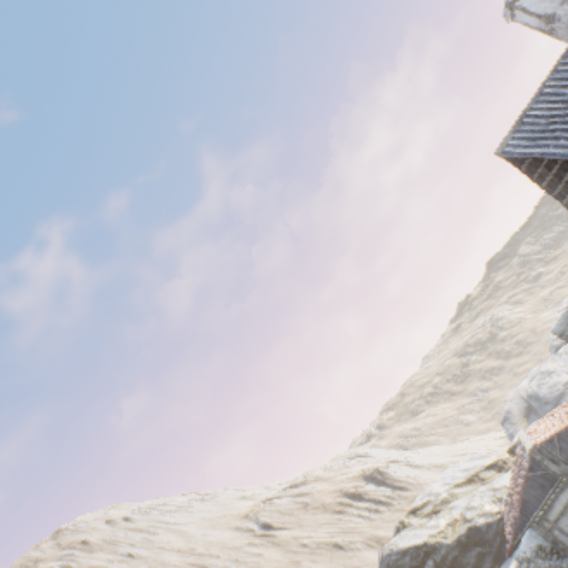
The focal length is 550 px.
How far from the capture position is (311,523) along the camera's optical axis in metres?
68.3

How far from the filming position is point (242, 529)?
75.2 meters

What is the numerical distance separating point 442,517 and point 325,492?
1507 inches

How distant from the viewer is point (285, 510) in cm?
7384

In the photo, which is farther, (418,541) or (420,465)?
(420,465)

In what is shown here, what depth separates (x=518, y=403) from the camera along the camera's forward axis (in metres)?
48.4

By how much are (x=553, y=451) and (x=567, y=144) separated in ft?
49.3

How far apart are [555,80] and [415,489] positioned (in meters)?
57.1

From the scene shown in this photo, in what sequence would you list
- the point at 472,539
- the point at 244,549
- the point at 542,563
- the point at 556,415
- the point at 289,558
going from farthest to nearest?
the point at 244,549 > the point at 289,558 > the point at 472,539 > the point at 556,415 > the point at 542,563

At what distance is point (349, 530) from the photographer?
63.2 m

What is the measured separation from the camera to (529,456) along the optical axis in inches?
955

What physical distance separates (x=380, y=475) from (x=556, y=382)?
30692mm

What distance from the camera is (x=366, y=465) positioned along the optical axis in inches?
3001

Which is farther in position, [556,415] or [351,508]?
[351,508]

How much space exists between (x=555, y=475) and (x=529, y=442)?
212 cm

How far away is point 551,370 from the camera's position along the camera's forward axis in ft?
151

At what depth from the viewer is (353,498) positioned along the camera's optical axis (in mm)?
68669

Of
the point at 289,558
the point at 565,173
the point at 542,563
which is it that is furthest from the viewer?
the point at 289,558

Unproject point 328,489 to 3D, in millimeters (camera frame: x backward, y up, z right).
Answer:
(-73993, -25916, 5412)

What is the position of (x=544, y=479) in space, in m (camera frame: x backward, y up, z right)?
(-24.16, -7.81, 10.52)

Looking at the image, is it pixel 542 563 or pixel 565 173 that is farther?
pixel 542 563

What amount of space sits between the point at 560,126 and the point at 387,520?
55707 mm

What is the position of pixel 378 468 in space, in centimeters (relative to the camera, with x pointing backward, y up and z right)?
(-7001, -2194, 1115)
